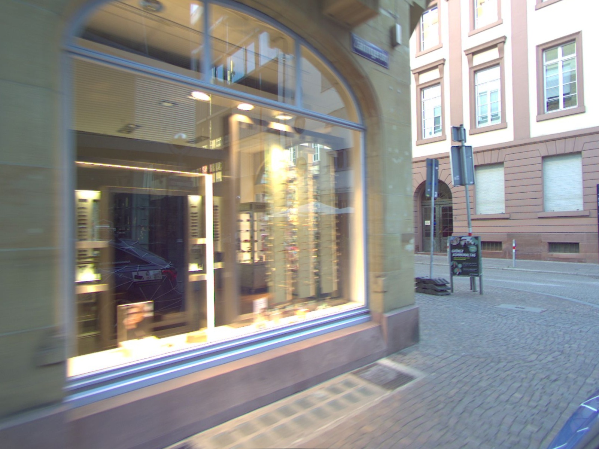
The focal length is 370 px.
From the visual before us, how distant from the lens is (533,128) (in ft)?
50.1

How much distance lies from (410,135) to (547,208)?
13462mm

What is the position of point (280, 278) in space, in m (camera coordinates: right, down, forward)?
(-0.43, 1.18, 8.50)

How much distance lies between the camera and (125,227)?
3293mm

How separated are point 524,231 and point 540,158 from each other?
9.49ft

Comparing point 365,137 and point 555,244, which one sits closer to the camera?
point 365,137

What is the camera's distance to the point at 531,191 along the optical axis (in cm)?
1534

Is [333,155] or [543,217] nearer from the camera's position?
[333,155]

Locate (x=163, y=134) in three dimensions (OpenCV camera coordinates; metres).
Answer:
(-2.46, -1.55, 6.65)

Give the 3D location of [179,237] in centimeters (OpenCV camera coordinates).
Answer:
(-117, 12, 360)

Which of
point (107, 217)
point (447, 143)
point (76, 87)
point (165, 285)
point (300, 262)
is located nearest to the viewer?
point (76, 87)

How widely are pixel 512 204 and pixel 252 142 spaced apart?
11957 millimetres

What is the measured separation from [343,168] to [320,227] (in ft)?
2.48

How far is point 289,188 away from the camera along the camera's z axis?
3.84 metres

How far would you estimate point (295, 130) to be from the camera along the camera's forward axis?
3.99 metres

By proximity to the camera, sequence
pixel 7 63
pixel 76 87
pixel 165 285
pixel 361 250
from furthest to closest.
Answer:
1. pixel 165 285
2. pixel 361 250
3. pixel 76 87
4. pixel 7 63

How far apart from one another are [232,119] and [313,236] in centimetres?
147

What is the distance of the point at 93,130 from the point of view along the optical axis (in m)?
6.31

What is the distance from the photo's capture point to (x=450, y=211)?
2224 centimetres

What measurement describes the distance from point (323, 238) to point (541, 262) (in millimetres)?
12947

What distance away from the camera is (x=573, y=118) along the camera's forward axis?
14.3 meters

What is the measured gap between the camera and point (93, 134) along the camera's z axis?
747 centimetres
